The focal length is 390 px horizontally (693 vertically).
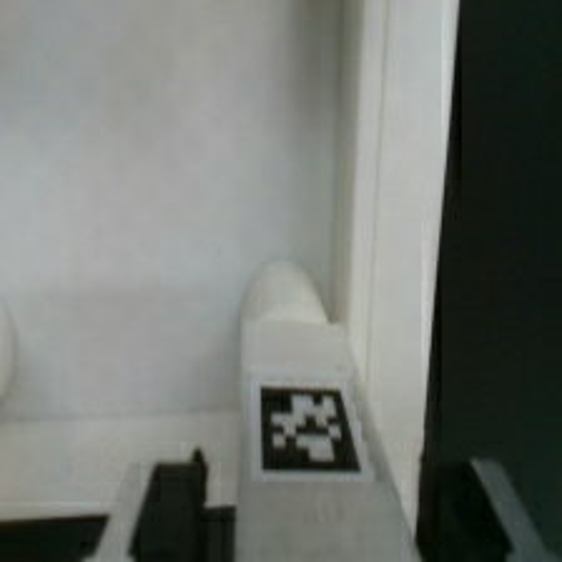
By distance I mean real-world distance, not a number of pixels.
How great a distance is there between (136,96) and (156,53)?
11mm

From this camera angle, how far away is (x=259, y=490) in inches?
2.70

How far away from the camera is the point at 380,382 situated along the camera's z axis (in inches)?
5.23

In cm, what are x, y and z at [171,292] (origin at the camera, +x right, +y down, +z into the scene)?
(-4.2, 0.3, 14.8)

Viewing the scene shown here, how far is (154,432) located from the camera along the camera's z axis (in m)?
0.150

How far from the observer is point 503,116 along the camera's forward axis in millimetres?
148

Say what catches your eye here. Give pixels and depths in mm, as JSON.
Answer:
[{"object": "leg", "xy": [307, 377], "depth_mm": 100}, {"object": "slab", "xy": [151, 227], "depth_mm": 143}]

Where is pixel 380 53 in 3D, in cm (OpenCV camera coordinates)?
(2.7, -3.6, 11.3)

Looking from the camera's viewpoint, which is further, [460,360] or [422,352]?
[460,360]

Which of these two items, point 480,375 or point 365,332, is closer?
point 365,332

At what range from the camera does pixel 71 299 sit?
0.476ft

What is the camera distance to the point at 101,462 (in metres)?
0.138

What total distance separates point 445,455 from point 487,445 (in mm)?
19

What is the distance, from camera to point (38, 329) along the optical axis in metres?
0.146

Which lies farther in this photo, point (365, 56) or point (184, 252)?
point (184, 252)

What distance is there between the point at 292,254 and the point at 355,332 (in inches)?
1.27

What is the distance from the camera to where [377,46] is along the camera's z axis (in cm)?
11.3

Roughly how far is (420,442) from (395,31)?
0.078m
